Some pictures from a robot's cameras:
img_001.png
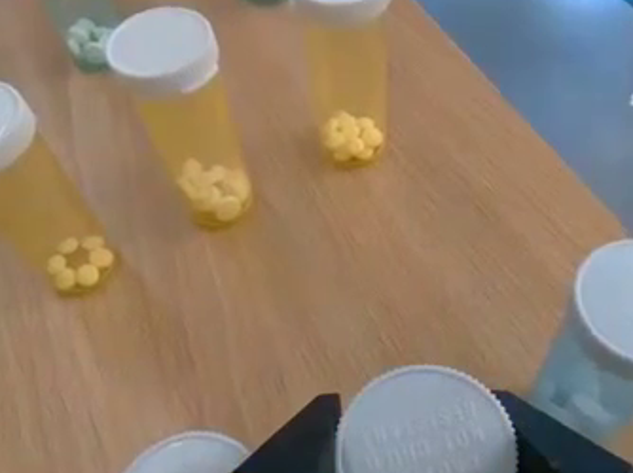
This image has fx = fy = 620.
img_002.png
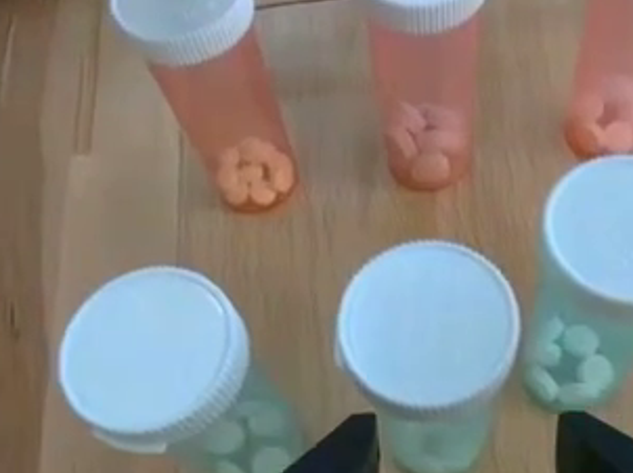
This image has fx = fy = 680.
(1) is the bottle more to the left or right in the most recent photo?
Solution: left
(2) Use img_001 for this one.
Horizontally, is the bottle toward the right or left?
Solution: left
